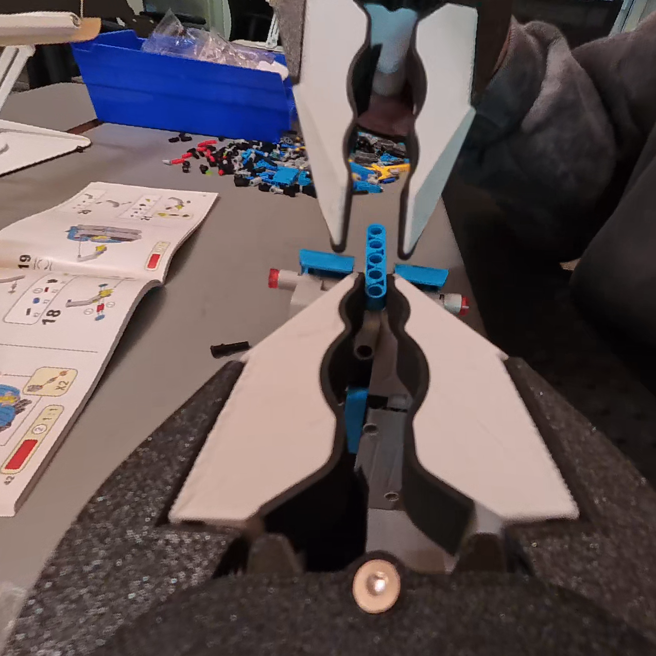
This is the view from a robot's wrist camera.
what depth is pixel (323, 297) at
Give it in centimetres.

About 11.8 centimetres

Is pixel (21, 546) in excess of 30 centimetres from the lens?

No

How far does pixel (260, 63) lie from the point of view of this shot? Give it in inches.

About 25.9 inches

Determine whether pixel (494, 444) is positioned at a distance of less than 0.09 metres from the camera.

Yes

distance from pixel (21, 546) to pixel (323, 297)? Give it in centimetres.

About 17.6 centimetres

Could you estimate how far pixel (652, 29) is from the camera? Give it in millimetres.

About 248 millimetres

